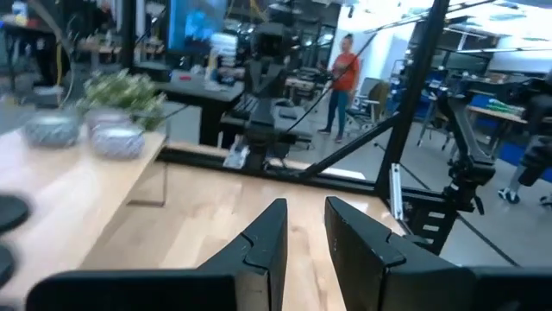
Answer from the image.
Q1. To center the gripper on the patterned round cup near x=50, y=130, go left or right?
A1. left

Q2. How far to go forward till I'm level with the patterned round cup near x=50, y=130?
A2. 9.8 in

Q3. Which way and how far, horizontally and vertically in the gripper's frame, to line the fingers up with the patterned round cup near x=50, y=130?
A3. 12.0 in left, then 1.3 in down

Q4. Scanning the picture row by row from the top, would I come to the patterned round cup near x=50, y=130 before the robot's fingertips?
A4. yes

